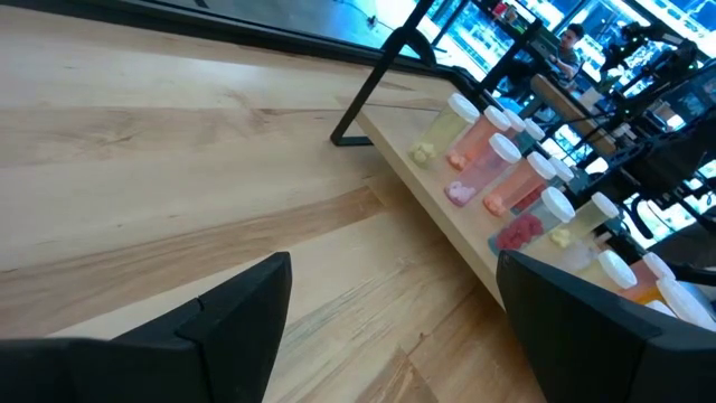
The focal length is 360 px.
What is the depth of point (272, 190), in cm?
25.7
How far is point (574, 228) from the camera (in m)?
0.355
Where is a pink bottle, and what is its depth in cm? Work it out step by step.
Pixel: (498, 156)
Endpoints: (452, 201), (511, 142)
Size in pixels = sqrt((511 - 452)^2 + (201 - 142)^2) = 83 px
Physical size ≈ 6.4 cm
Depth = focal length * physical size / size in pixels = 360 * 6.4 / 83 = 27.8 cm
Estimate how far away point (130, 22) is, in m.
0.283
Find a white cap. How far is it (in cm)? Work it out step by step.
Pixel: (555, 200)
Endpoints: (543, 190), (571, 218)
Size in pixels = sqrt((571 - 543)^2 + (218 - 190)^2) = 40 px
Physical size ≈ 2.6 cm
Depth = focal length * physical size / size in pixels = 360 * 2.6 / 40 = 23.4 cm
